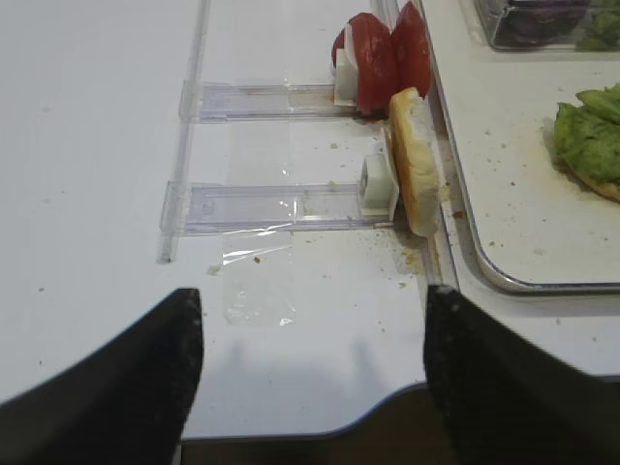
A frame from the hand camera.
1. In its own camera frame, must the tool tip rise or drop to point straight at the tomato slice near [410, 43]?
Up
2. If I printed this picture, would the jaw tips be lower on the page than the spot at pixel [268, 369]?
No
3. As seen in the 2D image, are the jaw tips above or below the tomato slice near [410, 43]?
Below
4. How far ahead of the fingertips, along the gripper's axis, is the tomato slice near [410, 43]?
0.257 m
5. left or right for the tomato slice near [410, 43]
Right
